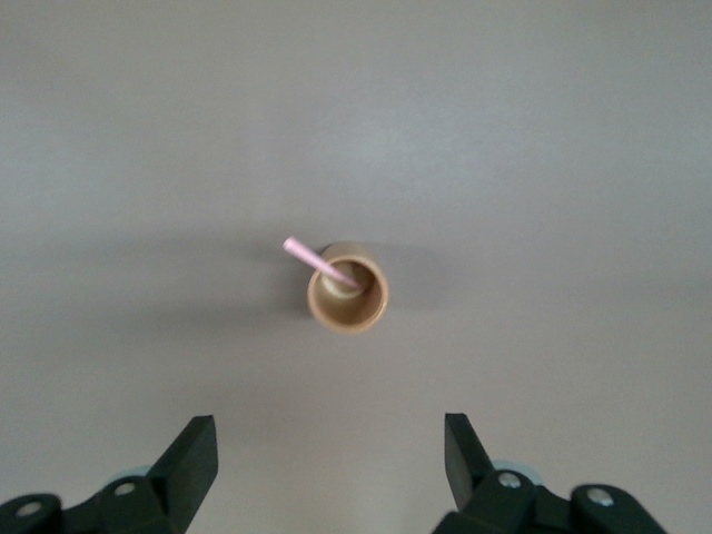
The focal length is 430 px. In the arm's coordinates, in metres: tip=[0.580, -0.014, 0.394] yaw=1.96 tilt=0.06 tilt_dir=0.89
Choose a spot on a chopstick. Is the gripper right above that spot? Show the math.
Chopstick: at (322, 263)
Spot straight below the gripper: (337, 277)
Gap right in the image ≈ -0.013 m
Gap up in the image ≈ 0.024 m
Image right, in the arm's axes = (cos(yaw), sin(yaw)) = (cos(1.96), sin(1.96)) = (-0.379, 0.925)
Image up, in the arm's axes = (-sin(yaw), cos(yaw)) = (-0.925, -0.379)
Move = gap right * image right + gap up * image up = -0.013 * (-0.379, 0.925) + 0.024 * (-0.925, -0.379) = (-0.017, -0.021) m
New position = tip + move = (0.580, -0.014) + (-0.017, -0.021) = (0.563, -0.035) m
Distance to move = sqrt((-0.017)^2 + (-0.021)^2) = 0.027 m
Lined up (within 0.02 m)? 0.027 >= 0.02, so no
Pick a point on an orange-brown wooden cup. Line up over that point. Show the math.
Orange-brown wooden cup: at (348, 294)
Spot straight below the gripper: (337, 277)
Gap right in the image ≈ 0.014 m
Gap up in the image ≈ -0.038 m
Image right, in the arm's axes = (cos(yaw), sin(yaw)) = (cos(1.96), sin(1.96)) = (-0.379, 0.925)
Image up, in the arm's axes = (-sin(yaw), cos(yaw)) = (-0.925, -0.379)
Move = gap right * image right + gap up * image up = 0.014 * (-0.379, 0.925) + (-0.038) * (-0.925, -0.379) = (0.030, 0.027) m
New position = tip + move = (0.580, -0.014) + (0.030, 0.027) = (0.610, 0.013) m
Distance to move = sqrt(0.030^2 + 0.027^2) = 0.040 m
Already lined up (within 0.02 m)? 0.040 >= 0.02, so no
